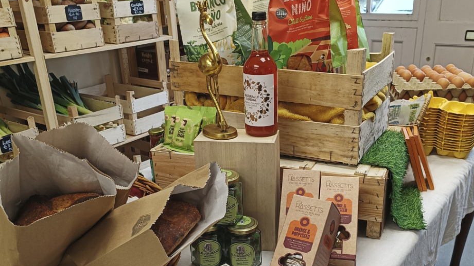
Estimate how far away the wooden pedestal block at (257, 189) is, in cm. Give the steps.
Edges: (263, 137), (263, 250)
Actual size: about 26.2 cm
Size in pixels = 250 - 137 = 113 px
Focal length: about 420 px
Depth = focal length * actual size / size in pixels = 420 * 26.2 / 113 = 97.4 cm
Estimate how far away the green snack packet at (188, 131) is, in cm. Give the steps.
Edges: (190, 109), (181, 148)
Actual size: about 10.9 cm
Size in pixels = sqrt((190 - 181)^2 + (148 - 109)^2) = 40 px
Depth = focal length * actual size / size in pixels = 420 * 10.9 / 40 = 114.5 cm
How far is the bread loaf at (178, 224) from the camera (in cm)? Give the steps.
Edges: (197, 209), (163, 248)
Actual size: about 9.8 cm
Size in pixels = sqrt((197 - 163)^2 + (248 - 209)^2) = 52 px
Depth = focal length * actual size / size in pixels = 420 * 9.8 / 52 = 79.2 cm
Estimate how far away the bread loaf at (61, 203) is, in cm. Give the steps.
Edges: (15, 224), (96, 193)
Actual size: about 16.2 cm
Size in pixels = sqrt((96 - 15)^2 + (224 - 193)^2) = 87 px
Depth = focal length * actual size / size in pixels = 420 * 16.2 / 87 = 78.2 cm
